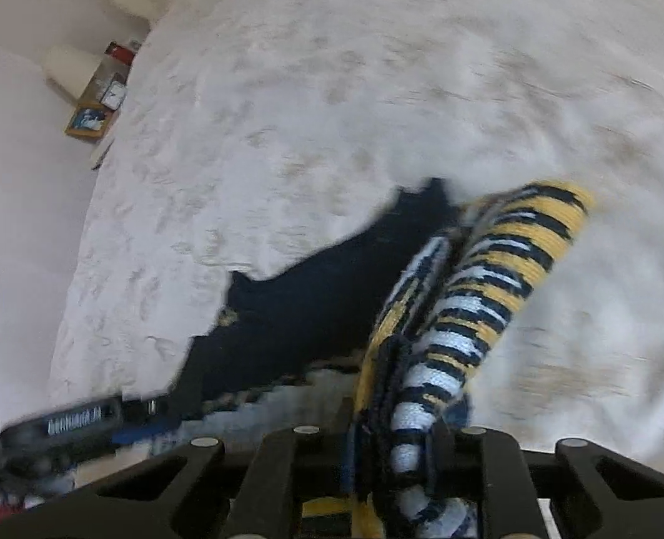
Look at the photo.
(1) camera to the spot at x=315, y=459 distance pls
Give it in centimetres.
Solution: Around 8.9 centimeters
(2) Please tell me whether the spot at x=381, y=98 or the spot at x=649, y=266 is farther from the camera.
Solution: The spot at x=381, y=98
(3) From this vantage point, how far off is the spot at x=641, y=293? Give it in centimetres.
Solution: Around 17.0 centimeters
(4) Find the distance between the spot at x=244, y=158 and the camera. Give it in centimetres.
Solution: Around 47.2 centimeters
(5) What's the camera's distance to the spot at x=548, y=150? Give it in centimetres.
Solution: Around 23.5 centimeters
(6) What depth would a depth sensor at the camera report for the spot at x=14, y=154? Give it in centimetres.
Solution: Around 136.0 centimeters
